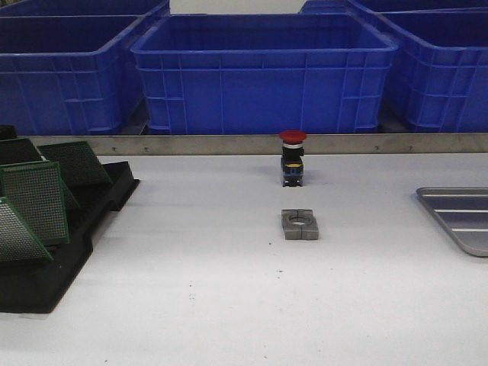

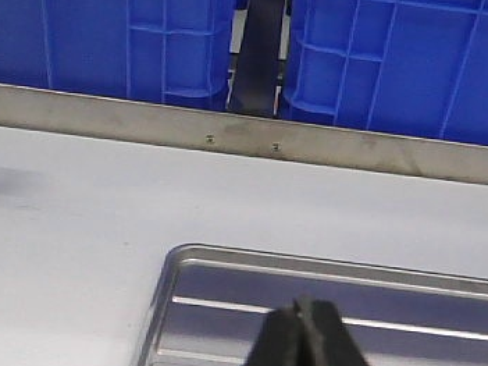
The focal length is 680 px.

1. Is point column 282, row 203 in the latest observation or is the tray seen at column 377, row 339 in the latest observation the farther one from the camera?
point column 282, row 203 in the latest observation
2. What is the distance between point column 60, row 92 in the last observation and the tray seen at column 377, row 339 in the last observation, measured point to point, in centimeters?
~33.9 centimetres
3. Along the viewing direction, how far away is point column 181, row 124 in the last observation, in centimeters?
~58.5 centimetres
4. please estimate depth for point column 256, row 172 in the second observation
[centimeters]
~56.8 centimetres
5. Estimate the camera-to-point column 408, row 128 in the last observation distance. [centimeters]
~58.3 centimetres
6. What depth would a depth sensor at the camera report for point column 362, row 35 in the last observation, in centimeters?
~53.5 centimetres
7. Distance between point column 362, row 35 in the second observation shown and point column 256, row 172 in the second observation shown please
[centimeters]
~14.0 centimetres
